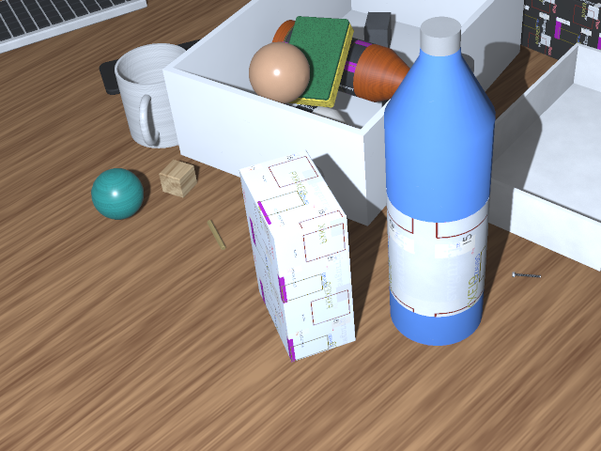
In this image, the depth of the cube near (177, 178) is roughly 1.042 meters.
The spot at (267, 243) is at a depth of 0.807 meters.
The ball near (279, 72) is at a depth of 0.988 meters.
Relative to the camera, the sponge near (322, 56) sits at a depth of 1.050 meters.
The camera sees the bottle near (438, 191) at a depth of 0.745 meters.
Of the spot at (329, 16) and the spot at (375, 160), the camera is closer to the spot at (375, 160).
The nearer to the camera, of the spot at (50, 156) and the spot at (83, 18), is the spot at (50, 156).
The spot at (593, 266) appears at a camera distance of 0.926 meters.
